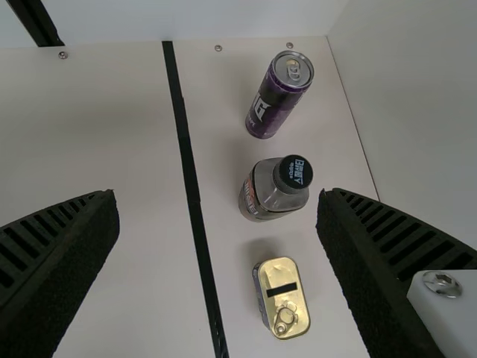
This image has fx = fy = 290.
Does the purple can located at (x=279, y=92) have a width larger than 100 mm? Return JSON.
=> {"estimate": false}
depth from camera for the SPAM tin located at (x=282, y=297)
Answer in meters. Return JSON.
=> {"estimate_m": 0.383}
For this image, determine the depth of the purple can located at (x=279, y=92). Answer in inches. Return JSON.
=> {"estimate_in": 14.3}
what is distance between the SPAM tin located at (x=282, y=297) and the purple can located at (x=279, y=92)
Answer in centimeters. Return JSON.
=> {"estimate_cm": 26.4}
